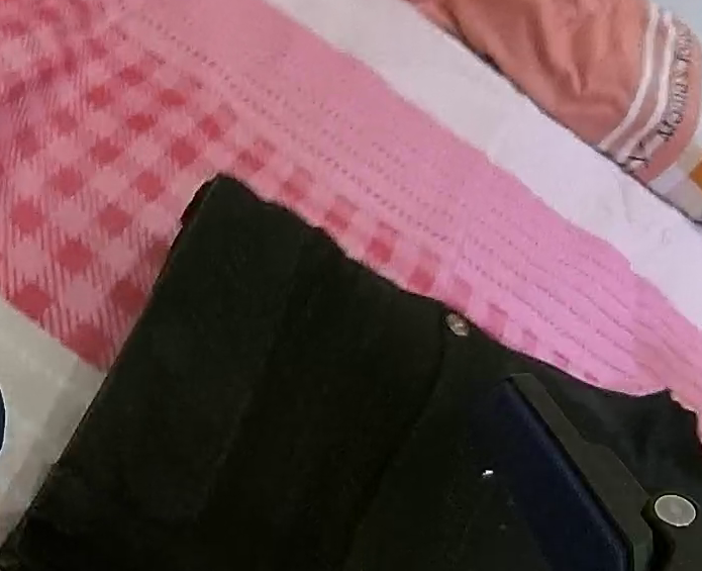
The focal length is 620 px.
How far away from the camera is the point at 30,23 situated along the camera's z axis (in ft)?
0.793

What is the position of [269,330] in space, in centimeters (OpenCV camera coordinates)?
(-2.5, 1.4, 18.8)

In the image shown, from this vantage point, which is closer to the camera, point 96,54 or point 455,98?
point 96,54

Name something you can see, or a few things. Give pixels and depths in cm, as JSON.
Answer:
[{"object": "pink checked bedsheet", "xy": [60, 81], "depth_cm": 25.8}, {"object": "black pants", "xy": [300, 425], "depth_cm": 18.5}]

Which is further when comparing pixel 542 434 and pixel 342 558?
pixel 342 558

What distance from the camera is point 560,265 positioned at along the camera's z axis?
402 millimetres

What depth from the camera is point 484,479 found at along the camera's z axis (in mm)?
225

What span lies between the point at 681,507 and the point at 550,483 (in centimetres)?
2.3

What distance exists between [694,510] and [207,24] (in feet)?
1.161

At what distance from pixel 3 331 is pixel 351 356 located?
120 mm

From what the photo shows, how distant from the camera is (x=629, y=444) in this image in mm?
305

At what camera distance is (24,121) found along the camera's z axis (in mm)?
231

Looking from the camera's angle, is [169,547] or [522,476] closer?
[522,476]

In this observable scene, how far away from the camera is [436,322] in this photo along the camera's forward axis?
9.16 inches

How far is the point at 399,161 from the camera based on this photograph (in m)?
0.370

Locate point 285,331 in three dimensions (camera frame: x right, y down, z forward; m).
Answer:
(-0.020, 0.014, 0.192)

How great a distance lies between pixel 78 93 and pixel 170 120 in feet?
0.157

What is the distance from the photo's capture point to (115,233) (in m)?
0.238
